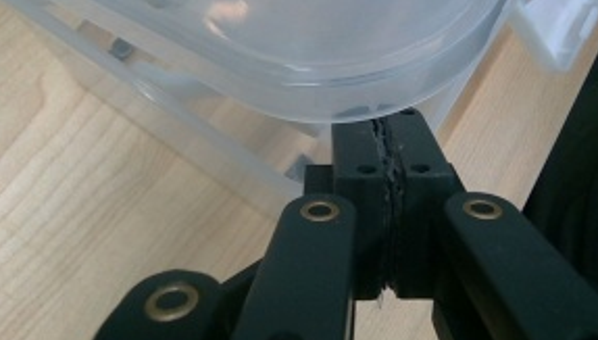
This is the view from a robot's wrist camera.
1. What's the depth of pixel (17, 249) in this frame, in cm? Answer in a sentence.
It's roughly 22.7 centimetres from the lens.
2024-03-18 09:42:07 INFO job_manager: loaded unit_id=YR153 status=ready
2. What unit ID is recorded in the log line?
The unit ID recorded is YR153.
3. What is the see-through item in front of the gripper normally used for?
It is normally used for storing things.
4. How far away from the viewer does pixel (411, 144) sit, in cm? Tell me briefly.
About 9.6 centimetres from the camera.
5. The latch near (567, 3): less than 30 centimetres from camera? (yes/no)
yes
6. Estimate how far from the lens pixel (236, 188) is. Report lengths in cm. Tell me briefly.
Somewhere near 23.9 centimetres.
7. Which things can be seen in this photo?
A translucent plastic container with a lid, a black gripper and a light wood-grain surface are in view.
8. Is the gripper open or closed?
The gripper is closed, with its two jaws together.
